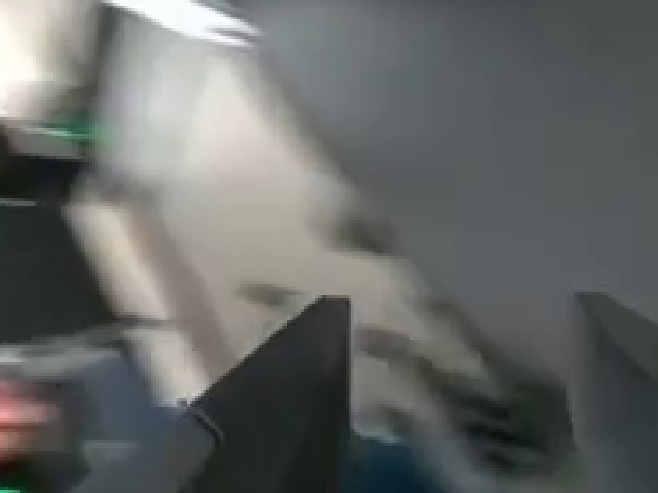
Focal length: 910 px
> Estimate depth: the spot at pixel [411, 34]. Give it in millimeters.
Estimated at 460 millimeters.
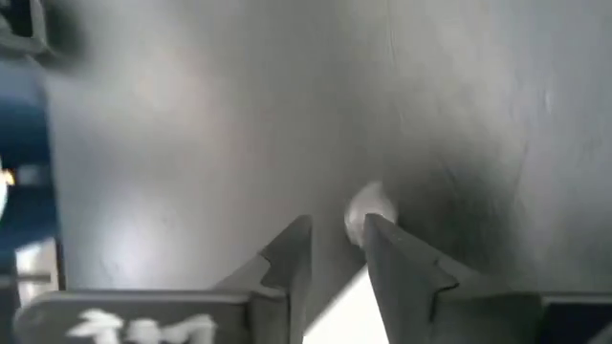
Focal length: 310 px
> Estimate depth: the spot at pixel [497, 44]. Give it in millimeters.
Estimated at 107 millimeters.
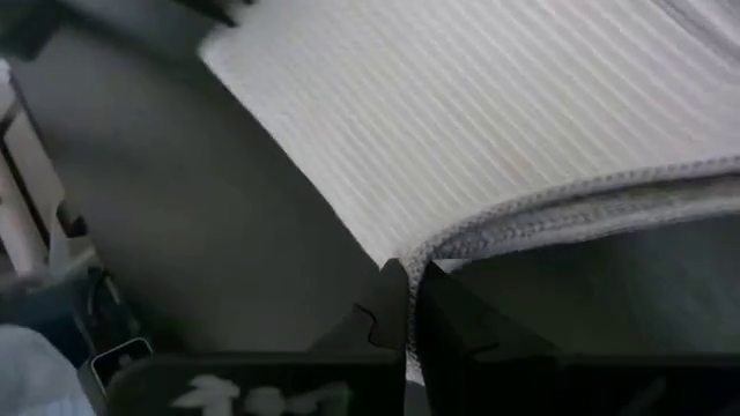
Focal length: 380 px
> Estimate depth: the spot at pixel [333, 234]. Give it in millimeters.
Estimated at 242 millimeters.
